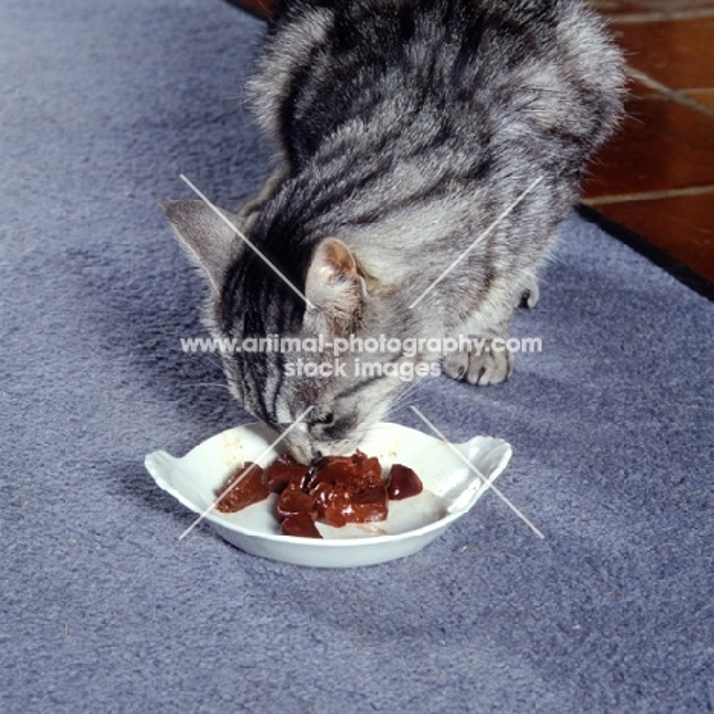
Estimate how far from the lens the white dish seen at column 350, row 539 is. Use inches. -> 36.5 in.
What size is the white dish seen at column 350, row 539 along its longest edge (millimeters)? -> 183 mm.
